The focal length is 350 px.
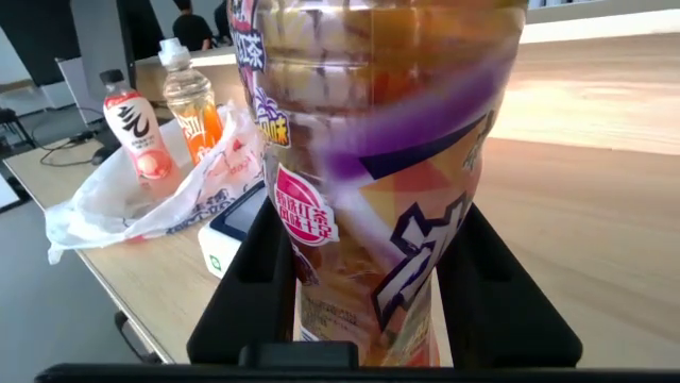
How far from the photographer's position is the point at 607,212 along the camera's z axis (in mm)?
356

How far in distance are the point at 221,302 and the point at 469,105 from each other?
0.06 meters

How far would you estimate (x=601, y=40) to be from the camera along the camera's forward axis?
39.8cm

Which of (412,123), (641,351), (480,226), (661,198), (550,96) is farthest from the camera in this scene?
(550,96)

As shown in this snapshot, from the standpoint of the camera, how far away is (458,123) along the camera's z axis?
63mm

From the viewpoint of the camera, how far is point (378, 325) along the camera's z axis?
0.09m

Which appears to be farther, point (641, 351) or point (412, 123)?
point (641, 351)

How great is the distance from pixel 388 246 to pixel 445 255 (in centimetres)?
3.0

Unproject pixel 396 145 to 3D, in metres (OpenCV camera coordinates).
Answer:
(0.011, -0.008, 0.062)

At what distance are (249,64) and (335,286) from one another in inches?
2.16

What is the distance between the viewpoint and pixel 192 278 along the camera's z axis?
0.40 m

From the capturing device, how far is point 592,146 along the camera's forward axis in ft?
1.54

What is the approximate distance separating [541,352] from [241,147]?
1.739ft

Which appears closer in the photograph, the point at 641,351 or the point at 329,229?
the point at 329,229

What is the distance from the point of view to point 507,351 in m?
0.06

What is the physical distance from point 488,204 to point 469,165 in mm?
371

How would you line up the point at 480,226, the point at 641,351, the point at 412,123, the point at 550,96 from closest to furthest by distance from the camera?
the point at 412,123
the point at 480,226
the point at 641,351
the point at 550,96

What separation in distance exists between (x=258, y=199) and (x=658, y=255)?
0.38 m

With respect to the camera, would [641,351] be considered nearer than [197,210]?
Yes

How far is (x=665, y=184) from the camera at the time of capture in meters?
0.38

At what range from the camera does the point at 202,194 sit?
1.649 feet

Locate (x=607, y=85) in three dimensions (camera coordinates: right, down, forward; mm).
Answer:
(330, -128, 421)

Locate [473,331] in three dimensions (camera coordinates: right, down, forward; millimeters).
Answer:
(28, 29, 72)
